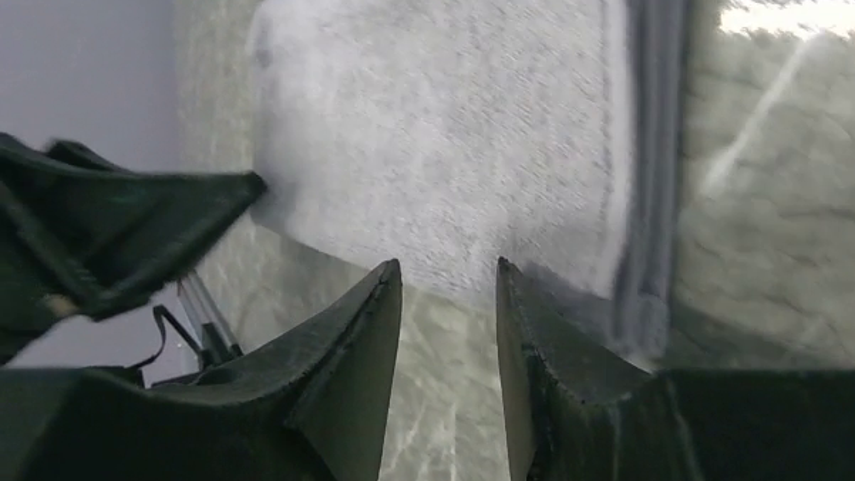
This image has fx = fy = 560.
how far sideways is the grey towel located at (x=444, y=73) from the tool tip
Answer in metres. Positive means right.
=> -0.003
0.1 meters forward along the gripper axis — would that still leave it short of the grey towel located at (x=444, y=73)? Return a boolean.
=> False
